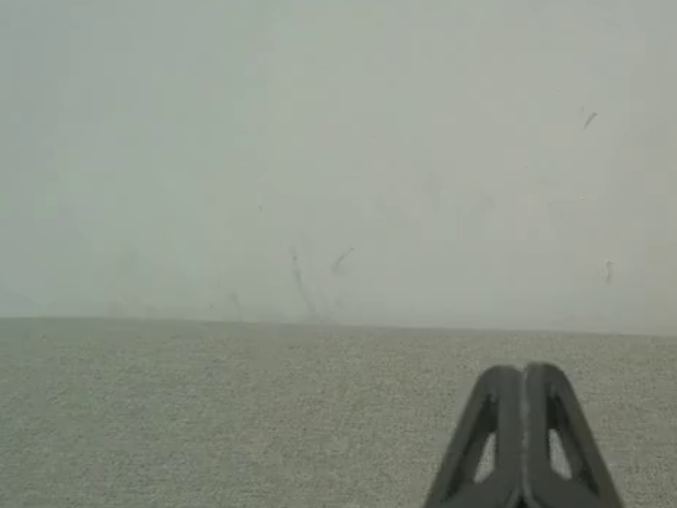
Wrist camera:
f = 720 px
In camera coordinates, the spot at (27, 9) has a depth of 0.61 m.
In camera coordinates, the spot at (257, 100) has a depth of 0.60 m.
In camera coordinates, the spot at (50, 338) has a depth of 0.53 m.
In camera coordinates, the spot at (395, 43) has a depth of 0.56 m.
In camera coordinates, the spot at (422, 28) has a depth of 0.55 m.
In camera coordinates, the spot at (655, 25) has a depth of 0.50 m.
